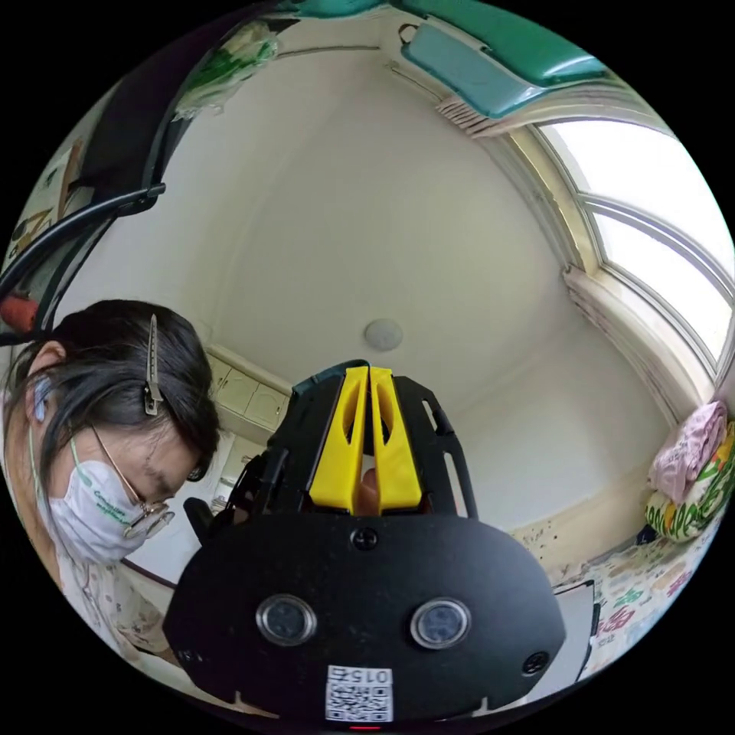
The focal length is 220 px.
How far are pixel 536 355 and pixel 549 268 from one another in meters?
1.821

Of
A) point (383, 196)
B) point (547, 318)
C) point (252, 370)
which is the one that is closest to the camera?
point (383, 196)

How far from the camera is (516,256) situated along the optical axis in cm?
265.3

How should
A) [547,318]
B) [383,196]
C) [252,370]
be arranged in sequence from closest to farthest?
1. [383,196]
2. [547,318]
3. [252,370]

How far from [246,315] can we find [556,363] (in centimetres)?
605.2

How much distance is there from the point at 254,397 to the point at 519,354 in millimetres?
5649

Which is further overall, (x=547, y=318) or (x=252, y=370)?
(x=252, y=370)

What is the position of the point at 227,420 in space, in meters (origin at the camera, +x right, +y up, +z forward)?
(-2.889, -0.957, 4.022)

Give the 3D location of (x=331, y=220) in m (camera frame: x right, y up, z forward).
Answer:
(-0.475, 2.208, 2.631)

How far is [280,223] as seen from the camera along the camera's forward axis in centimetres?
264.3

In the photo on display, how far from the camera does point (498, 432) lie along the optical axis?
12.479ft

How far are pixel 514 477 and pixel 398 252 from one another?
420.3 centimetres

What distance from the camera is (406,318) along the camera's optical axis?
3.627 meters

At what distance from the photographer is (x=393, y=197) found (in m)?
2.375

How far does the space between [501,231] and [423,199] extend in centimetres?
127.6

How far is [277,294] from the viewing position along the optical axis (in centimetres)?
343.4

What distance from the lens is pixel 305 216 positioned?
8.488 ft

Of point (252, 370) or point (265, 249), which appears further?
point (252, 370)

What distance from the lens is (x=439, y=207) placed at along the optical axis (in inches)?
94.31

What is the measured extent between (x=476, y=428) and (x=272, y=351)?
4627 mm

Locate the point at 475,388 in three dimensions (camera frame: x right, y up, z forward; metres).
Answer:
(2.496, -0.295, 4.514)

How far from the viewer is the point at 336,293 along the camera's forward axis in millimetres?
3409
